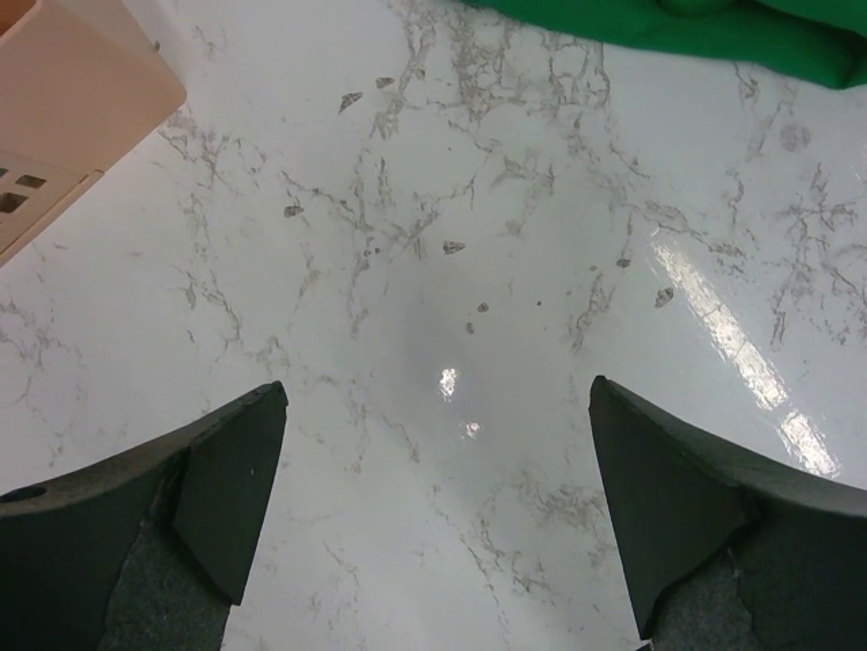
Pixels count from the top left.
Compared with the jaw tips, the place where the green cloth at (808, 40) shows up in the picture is higher.
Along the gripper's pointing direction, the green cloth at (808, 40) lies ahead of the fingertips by 16.0 cm.
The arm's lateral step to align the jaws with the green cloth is 16.1 cm right.
